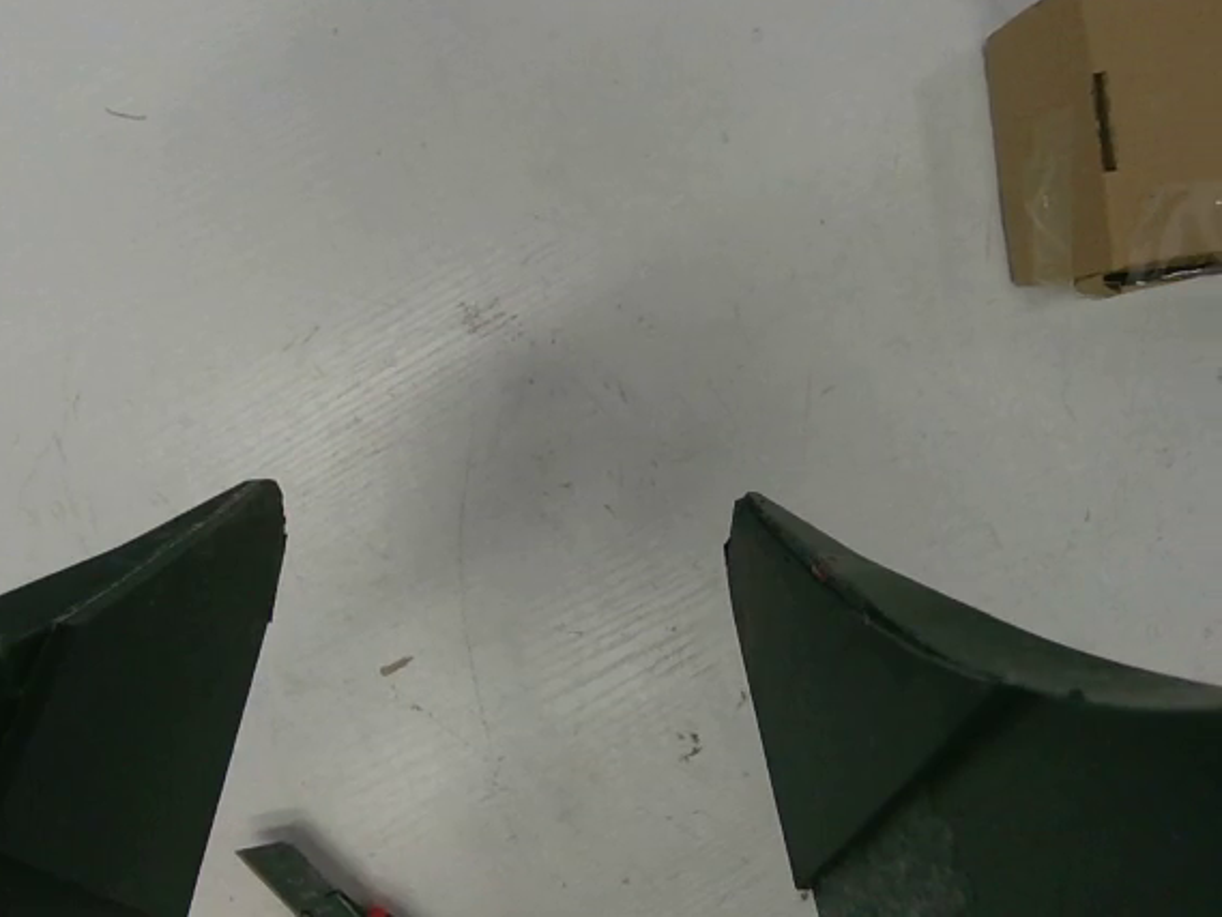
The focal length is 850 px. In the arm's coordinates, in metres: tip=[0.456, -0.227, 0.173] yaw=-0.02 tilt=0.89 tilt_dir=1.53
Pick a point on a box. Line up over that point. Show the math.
Box: at (1104, 74)
Spot straight below the gripper: (507, 462)
Error right in the picture ≈ 0.173 m
Error up in the picture ≈ 0.117 m
Picture right, in the arm's axes = (cos(yaw), sin(yaw)) = (cos(-0.02), sin(-0.02)) = (1.000, -0.020)
Picture up, in the arm's axes = (-sin(yaw), cos(yaw)) = (0.020, 1.000)
Move = error right × picture right + error up × picture up = 0.173 × (1.000, -0.020) + 0.117 × (0.020, 1.000) = (0.175, 0.114) m
Goal = tip + move = (0.456, -0.227) + (0.175, 0.114) = (0.631, -0.113) m
Distance to move = √(0.175² + 0.114²) = 0.209 m
Lined up before moving (within 0.02 m)? 0.209 ≥ 0.02, so no
